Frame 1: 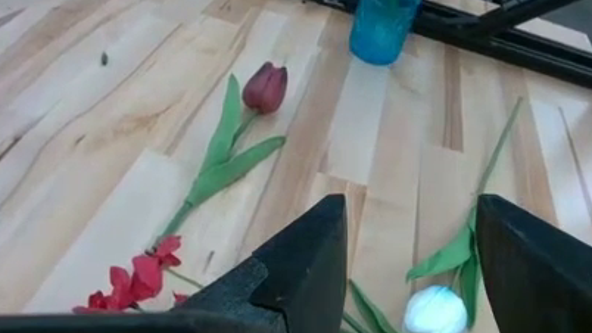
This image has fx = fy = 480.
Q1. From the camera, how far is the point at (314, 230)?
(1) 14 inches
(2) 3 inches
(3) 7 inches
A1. 2

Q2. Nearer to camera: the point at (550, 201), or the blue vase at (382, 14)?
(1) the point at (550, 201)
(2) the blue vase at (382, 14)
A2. 1

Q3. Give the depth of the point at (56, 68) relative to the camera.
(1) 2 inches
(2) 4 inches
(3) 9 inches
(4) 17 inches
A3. 4

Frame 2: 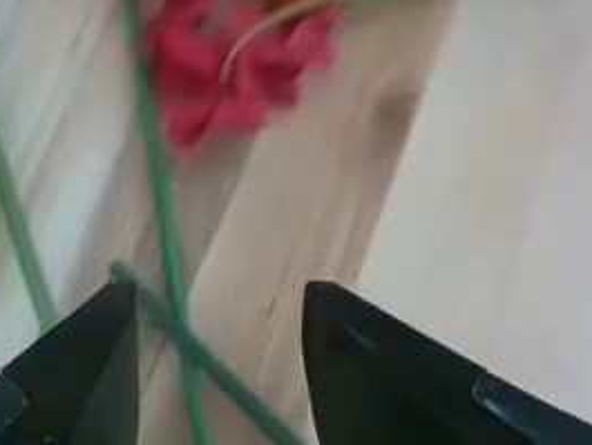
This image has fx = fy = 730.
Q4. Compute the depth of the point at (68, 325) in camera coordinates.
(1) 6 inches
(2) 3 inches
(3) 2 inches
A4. 2

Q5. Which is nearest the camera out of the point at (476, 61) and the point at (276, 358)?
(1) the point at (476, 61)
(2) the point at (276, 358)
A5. 2

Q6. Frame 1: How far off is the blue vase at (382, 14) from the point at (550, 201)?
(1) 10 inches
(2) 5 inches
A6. 1

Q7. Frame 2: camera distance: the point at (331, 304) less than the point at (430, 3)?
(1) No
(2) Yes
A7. 2

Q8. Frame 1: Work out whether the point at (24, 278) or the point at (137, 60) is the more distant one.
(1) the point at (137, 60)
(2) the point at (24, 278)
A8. 1

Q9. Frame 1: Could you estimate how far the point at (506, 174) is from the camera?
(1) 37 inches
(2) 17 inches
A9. 2

